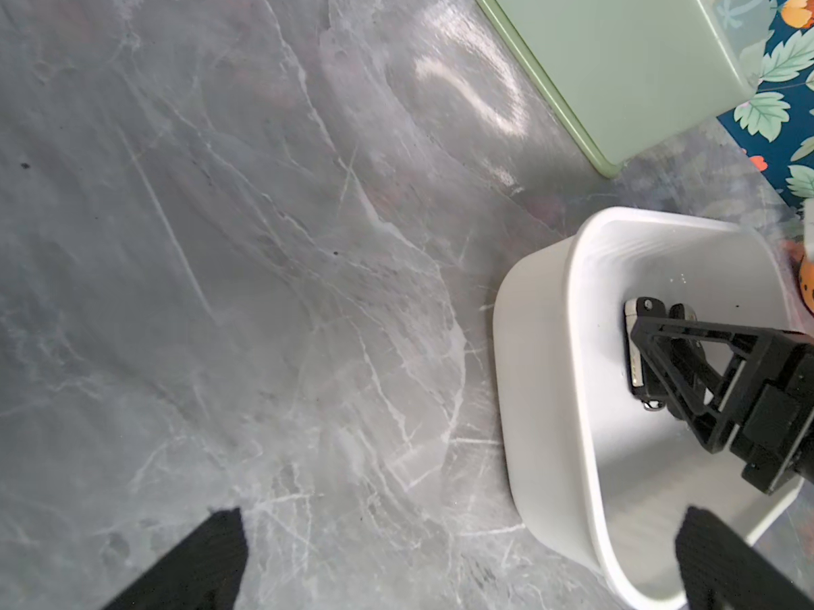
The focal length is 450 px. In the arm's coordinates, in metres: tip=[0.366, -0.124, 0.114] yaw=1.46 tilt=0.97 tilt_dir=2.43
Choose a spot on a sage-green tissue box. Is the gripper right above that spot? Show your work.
Sage-green tissue box: at (601, 10)
Where the gripper would land: (305, 482)
Offset right in the picture ≈ 0.116 m
Offset up in the picture ≈ 0.221 m
Picture right, in the arm's axes = (cos(yaw), sin(yaw)) = (cos(1.46), sin(1.46)) = (0.111, 0.994)
Picture up, in the arm's axes = (-sin(yaw), cos(yaw)) = (-0.994, 0.111)
Move = offset right * picture right + offset up * picture up = 0.116 * (0.111, 0.994) + 0.221 * (-0.994, 0.111) = (-0.207, 0.140) m
Target = tip + move = (0.366, -0.124) + (-0.207, 0.140) = (0.159, 0.016) m
Distance to move = sqrt((-0.207)^2 + 0.140^2) = 0.250 m
Lined up (within 0.02 m)? 0.250 >= 0.02, so no
